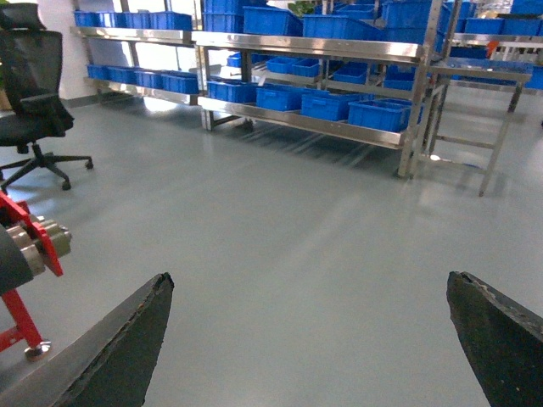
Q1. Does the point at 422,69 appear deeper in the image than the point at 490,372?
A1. Yes

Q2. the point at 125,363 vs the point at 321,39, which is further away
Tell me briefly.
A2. It's the point at 321,39.

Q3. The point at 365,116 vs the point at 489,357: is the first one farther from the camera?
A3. Yes

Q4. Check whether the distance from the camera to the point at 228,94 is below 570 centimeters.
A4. Yes

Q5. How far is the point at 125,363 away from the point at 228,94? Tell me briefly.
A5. 306 centimeters or so.

